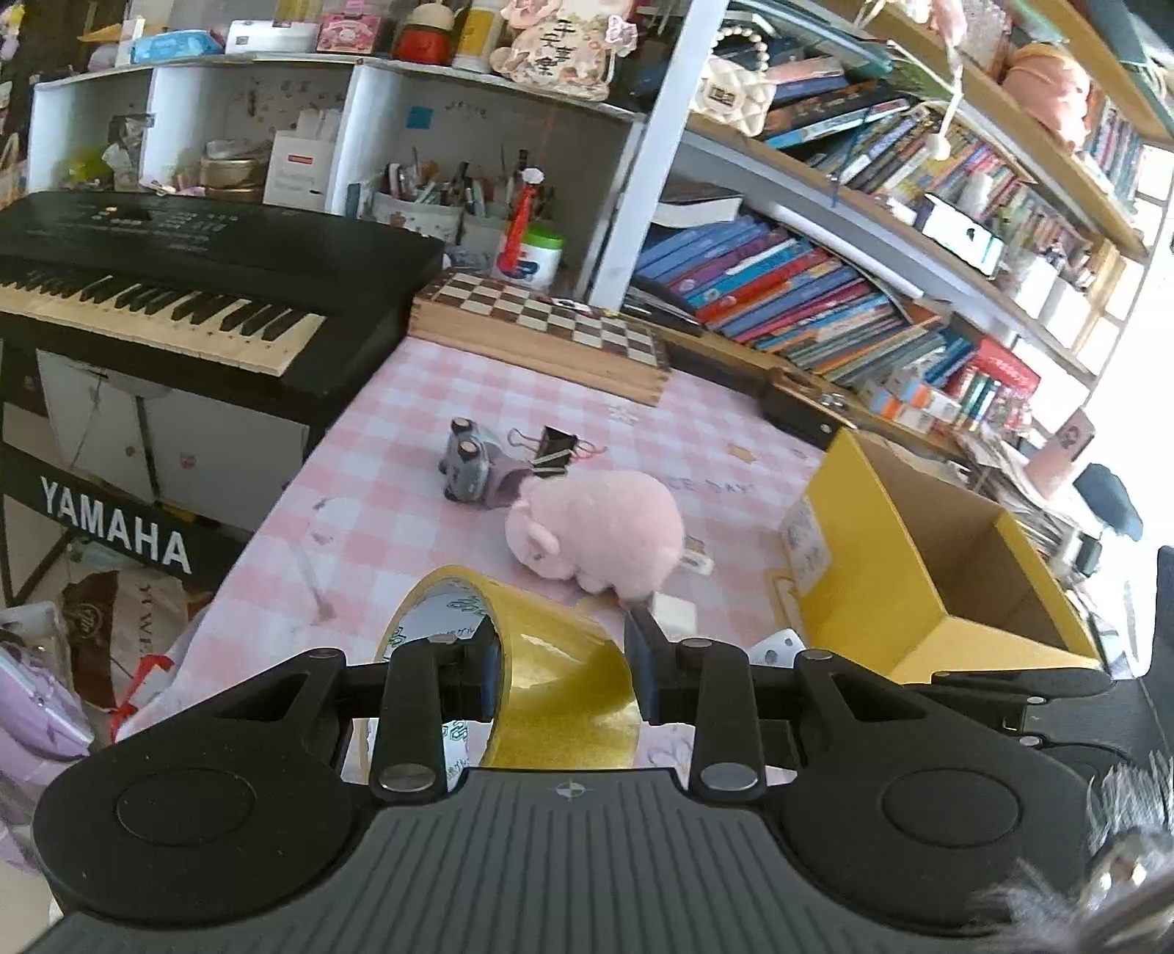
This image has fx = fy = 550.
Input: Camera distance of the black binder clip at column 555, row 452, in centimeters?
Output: ~41.2 cm
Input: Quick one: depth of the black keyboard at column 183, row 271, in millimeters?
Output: ~478 mm
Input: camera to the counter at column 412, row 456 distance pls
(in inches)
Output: ~15.9 in
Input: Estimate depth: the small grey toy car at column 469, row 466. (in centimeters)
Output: ~36.1 cm
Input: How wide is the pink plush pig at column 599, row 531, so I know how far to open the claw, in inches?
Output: ~3.0 in
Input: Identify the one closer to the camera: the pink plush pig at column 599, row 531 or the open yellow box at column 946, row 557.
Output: the pink plush pig
